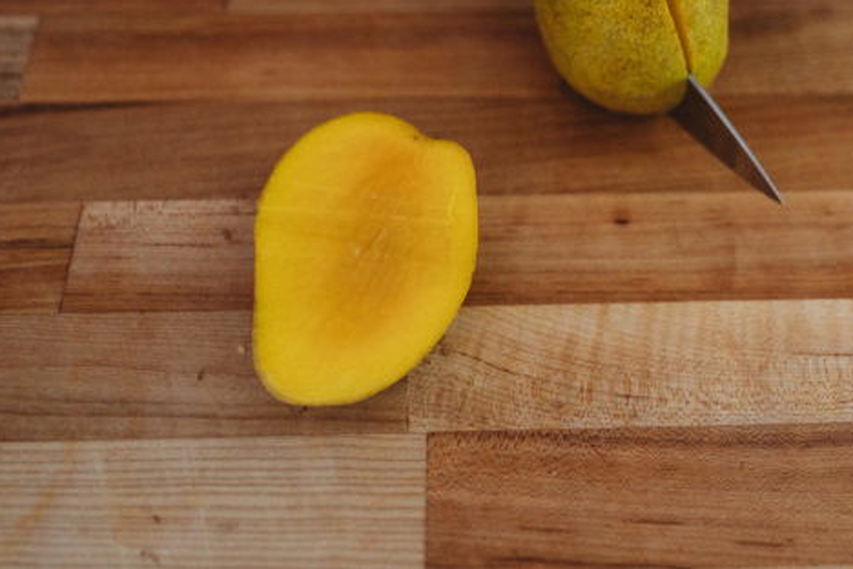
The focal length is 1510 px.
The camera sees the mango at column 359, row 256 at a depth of 48.6 centimeters.
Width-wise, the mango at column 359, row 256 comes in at 7.0 centimeters.
